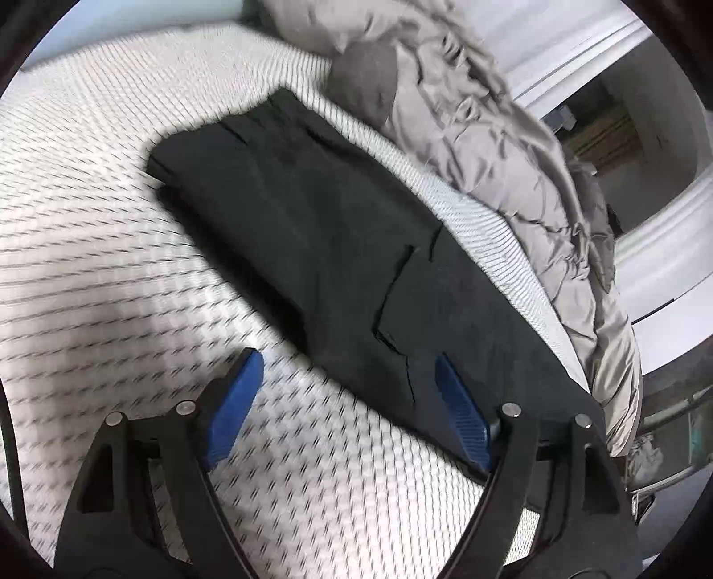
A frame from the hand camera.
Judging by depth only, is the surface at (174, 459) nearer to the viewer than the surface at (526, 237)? yes
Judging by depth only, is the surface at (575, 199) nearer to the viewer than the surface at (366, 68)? no
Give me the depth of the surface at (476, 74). 486 millimeters
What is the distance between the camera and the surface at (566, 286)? 550 millimeters
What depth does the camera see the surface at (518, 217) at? 540 millimeters
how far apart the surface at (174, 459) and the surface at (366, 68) 498 millimeters
